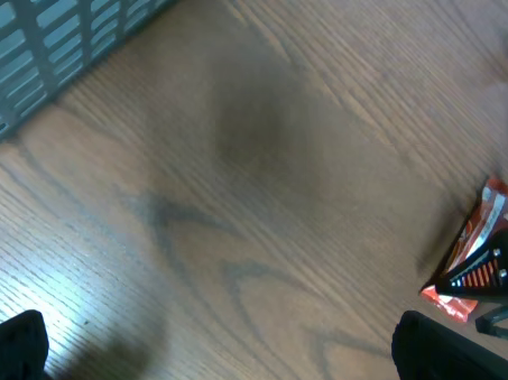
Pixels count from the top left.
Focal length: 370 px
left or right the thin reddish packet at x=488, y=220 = right
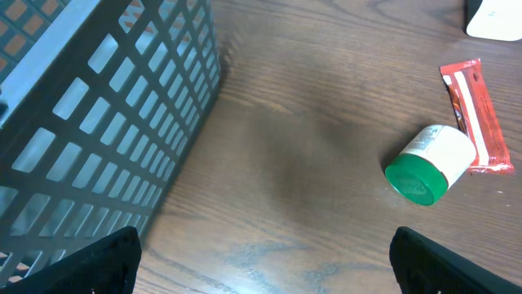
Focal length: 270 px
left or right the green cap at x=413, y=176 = right
